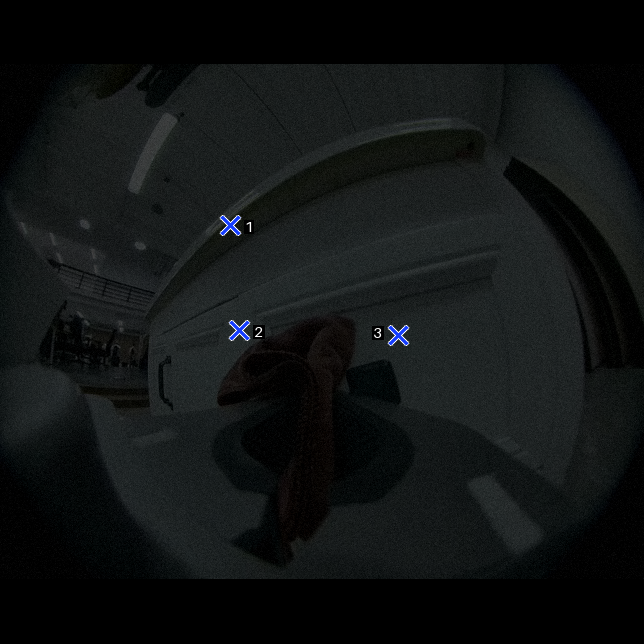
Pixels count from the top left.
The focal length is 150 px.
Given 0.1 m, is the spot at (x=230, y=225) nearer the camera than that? No
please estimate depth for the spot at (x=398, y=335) 0.103 m
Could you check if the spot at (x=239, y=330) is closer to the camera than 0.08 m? No
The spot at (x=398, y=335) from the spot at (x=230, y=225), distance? 0.243 m
